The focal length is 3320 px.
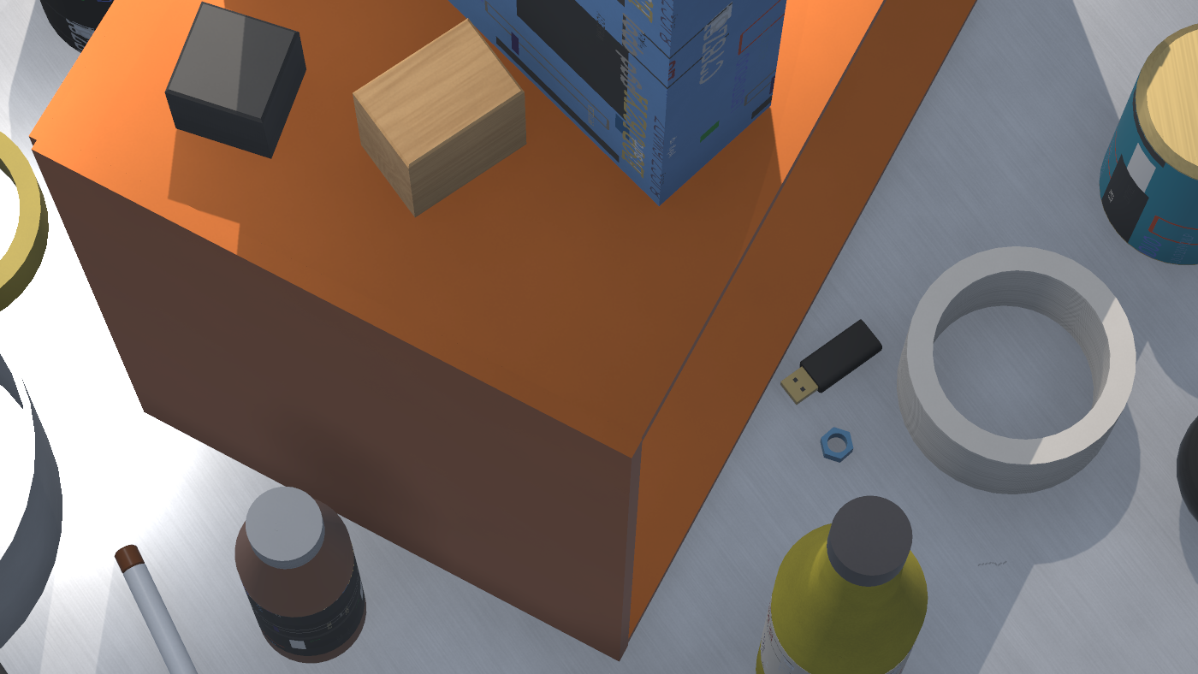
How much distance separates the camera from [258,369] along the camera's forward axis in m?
1.281

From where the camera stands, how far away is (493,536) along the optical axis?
133.5 centimetres

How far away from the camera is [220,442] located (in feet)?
4.716

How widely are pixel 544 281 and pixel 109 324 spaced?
0.871 ft

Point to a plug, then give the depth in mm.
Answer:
(832,362), 1460 mm

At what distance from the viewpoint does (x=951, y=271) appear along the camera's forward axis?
4.701 ft

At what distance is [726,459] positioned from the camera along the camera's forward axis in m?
1.452

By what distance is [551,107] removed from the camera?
1.164 metres

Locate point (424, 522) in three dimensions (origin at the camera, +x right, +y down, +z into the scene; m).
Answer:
(-0.072, 0.077, 1.374)

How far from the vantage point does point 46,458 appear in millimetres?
1398

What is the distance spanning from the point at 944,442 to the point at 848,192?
0.133 meters

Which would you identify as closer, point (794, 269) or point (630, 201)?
point (630, 201)

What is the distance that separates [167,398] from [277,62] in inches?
12.34

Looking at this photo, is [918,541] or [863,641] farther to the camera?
[918,541]

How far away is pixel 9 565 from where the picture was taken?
4.464 feet

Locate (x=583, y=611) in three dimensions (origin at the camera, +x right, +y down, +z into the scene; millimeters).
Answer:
(-7, 114, 1376)

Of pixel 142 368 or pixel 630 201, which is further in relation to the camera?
pixel 142 368

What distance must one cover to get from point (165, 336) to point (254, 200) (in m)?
0.172
